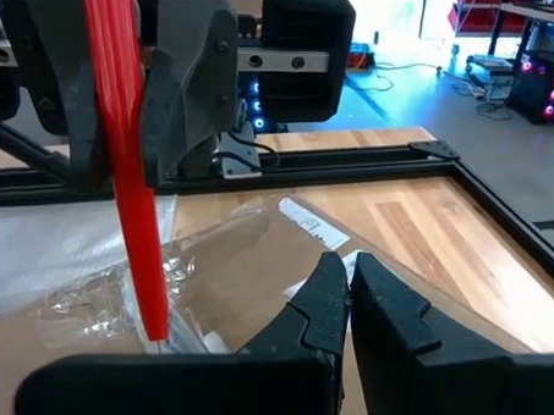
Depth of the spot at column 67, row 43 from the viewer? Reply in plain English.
14.4 centimetres from the camera.
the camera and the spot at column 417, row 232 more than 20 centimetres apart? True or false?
true
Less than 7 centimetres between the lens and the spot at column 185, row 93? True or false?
false
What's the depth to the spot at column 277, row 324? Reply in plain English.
Maybe 6.8 centimetres.
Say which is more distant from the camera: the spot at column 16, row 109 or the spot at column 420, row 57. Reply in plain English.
The more distant is the spot at column 420, row 57.
